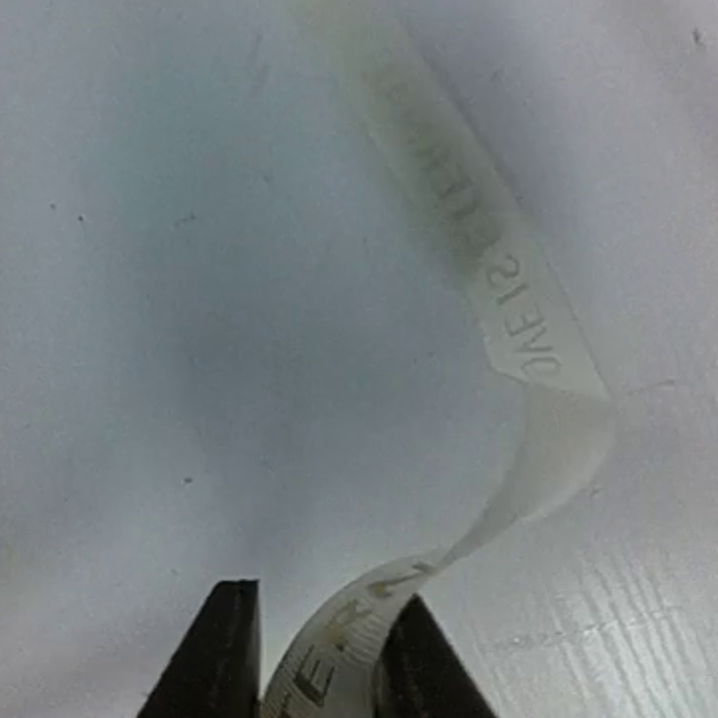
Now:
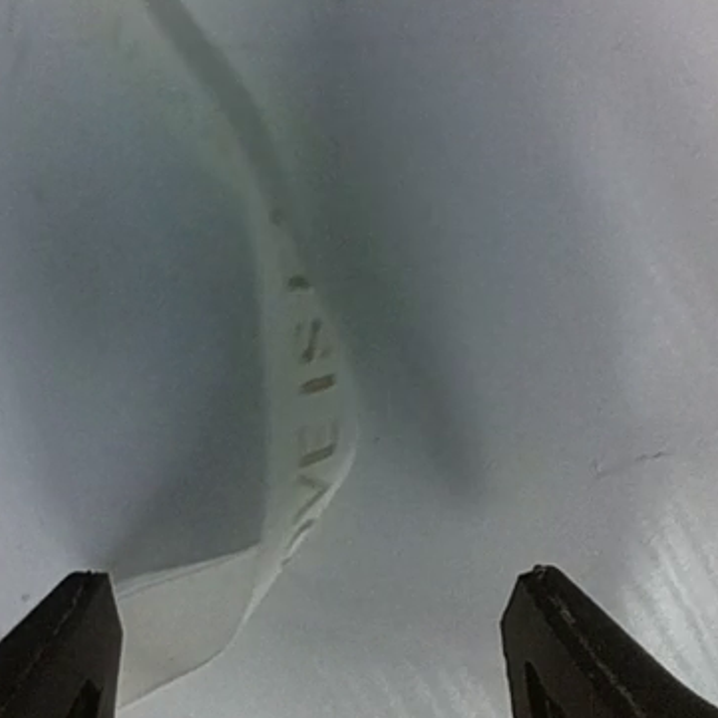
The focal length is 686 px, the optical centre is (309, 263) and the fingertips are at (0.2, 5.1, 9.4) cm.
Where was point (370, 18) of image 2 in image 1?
[516, 87]
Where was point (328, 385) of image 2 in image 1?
[522, 290]
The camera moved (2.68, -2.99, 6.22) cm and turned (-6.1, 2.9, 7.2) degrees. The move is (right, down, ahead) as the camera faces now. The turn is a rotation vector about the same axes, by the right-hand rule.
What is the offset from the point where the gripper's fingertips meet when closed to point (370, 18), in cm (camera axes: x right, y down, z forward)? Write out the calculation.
In image 1: (516, 87)
Lens distortion: too large to triangulate
Depth ≈ 11.0 cm
Right of the camera ≈ 1.0 cm
Down from the camera ≈ -4.1 cm
From the fingertips = (right, down, depth) − fingertips = (1.0, -4.1, 11.0) − (0.2, 5.1, 9.4) = (0.8, -9.2, 1.6) cm
Would the fingertips close on that exact spot? no
